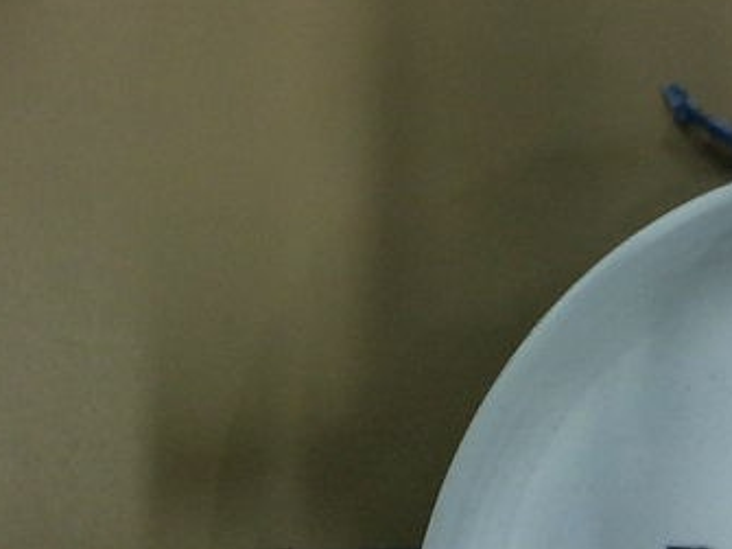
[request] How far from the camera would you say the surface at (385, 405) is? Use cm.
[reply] 21.4 centimeters.
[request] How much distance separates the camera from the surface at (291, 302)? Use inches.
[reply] 8.2 inches.
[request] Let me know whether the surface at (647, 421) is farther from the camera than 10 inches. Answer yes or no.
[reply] No.
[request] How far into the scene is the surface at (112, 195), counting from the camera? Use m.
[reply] 0.199 meters.
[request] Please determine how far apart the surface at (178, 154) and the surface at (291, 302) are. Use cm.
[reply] 3.8 centimeters.
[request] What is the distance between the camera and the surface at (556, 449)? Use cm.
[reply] 21.5 centimeters.
